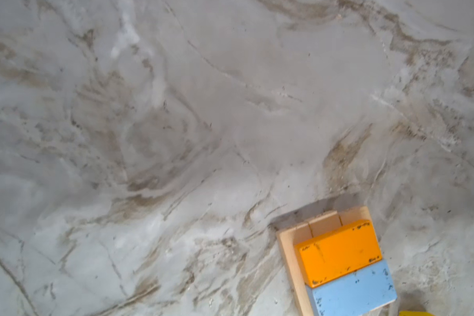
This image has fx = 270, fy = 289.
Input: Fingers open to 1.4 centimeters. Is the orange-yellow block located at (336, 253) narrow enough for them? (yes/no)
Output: No
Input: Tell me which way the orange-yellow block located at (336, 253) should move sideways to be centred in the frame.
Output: Left
